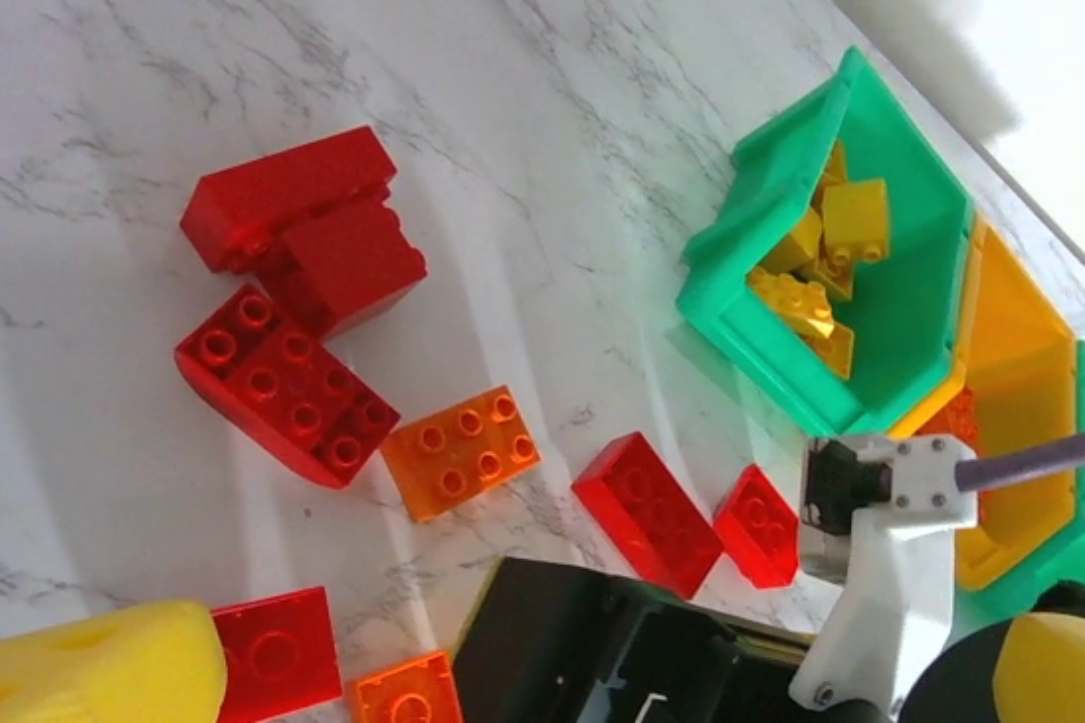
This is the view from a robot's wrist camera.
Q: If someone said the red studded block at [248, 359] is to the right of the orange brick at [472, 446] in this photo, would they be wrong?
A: yes
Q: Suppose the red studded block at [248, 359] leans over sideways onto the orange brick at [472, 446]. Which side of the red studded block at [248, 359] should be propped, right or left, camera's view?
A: right
